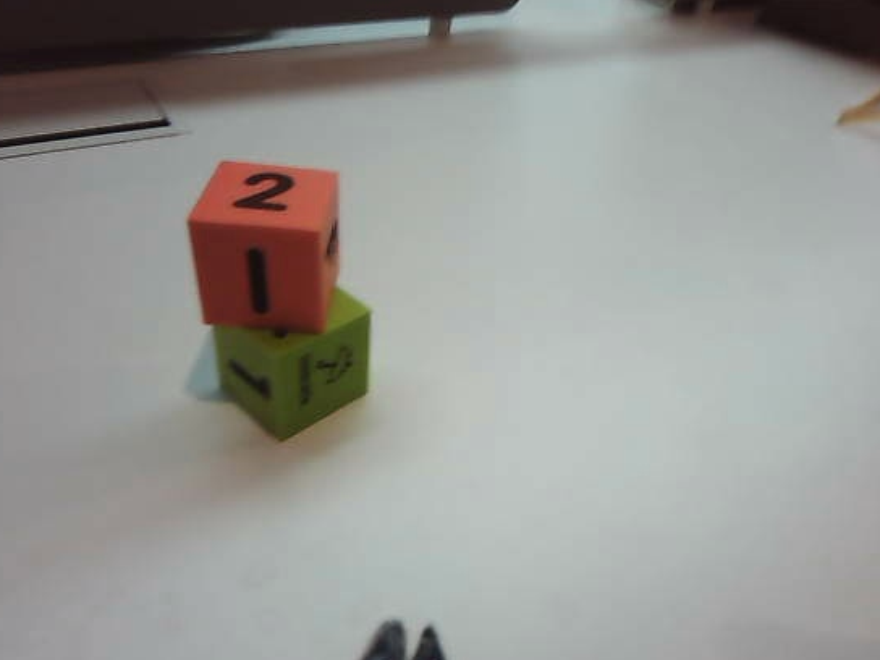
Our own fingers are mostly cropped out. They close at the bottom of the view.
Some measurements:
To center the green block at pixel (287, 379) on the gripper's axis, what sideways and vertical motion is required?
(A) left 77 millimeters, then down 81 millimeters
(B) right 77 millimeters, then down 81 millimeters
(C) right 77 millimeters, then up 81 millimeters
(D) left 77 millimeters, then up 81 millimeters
A
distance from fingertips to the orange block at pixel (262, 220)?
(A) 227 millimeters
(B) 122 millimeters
A
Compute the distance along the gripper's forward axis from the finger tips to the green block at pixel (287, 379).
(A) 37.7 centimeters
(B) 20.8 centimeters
B
